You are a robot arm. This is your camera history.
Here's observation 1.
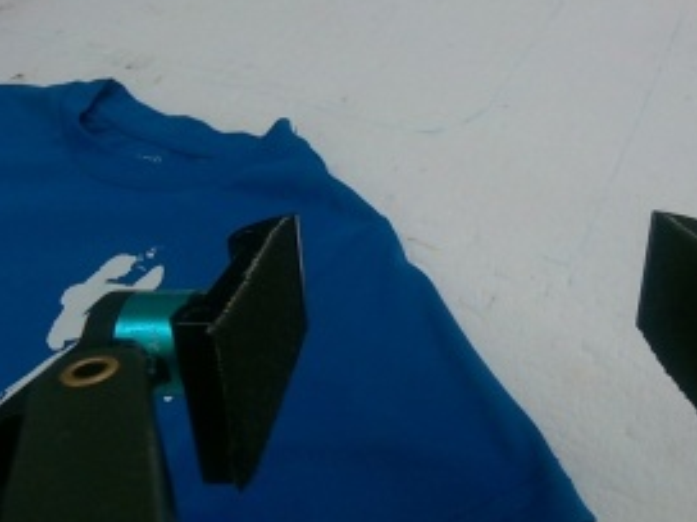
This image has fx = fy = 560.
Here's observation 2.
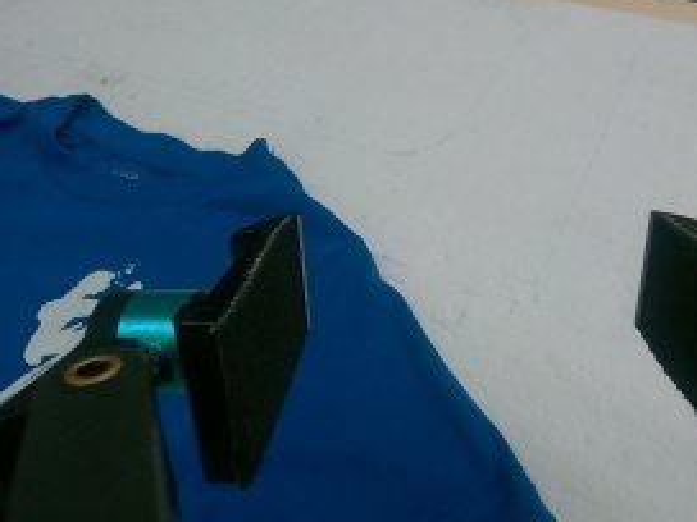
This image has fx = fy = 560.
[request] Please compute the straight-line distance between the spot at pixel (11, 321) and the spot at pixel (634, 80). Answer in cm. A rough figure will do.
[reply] 33 cm
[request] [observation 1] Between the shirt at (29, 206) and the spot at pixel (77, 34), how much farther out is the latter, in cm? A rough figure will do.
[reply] 13 cm
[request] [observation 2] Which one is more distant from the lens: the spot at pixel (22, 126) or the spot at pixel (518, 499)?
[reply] the spot at pixel (22, 126)
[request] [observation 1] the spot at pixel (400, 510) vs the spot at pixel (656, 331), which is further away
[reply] the spot at pixel (400, 510)
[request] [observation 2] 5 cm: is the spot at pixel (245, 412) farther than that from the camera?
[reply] yes
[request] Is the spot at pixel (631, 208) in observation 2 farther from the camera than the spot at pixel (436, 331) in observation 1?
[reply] yes
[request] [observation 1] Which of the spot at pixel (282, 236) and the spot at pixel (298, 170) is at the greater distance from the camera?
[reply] the spot at pixel (298, 170)
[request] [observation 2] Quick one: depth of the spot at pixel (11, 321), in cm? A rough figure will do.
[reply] 24 cm
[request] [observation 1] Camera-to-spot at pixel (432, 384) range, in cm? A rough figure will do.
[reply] 18 cm
